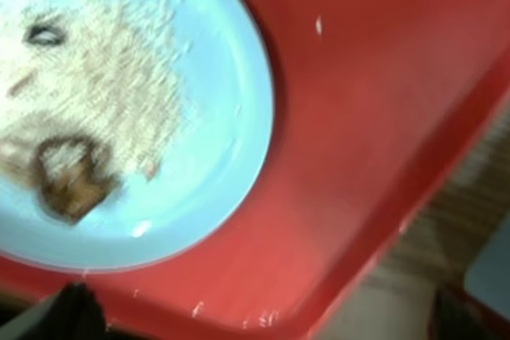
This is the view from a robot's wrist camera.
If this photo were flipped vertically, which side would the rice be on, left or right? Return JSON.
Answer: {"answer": "left"}
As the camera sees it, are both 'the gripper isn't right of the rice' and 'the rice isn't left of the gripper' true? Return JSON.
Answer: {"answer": "no"}
